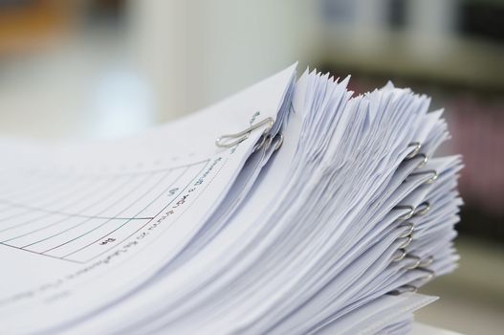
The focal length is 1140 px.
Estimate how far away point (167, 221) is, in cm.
43.7
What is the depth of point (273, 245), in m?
0.418
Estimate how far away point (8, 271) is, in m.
0.425
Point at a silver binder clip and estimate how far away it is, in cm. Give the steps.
Pixel: (245, 135)
Opposite edges: (215, 145), (273, 122)
Size in pixels = √((273 − 215)² + (145 − 122)²) = 62 px
Actual size ≈ 2.6 cm
Depth = focal length × actual size / size in pixels = 1140 × 2.6 / 62 = 47.8 cm
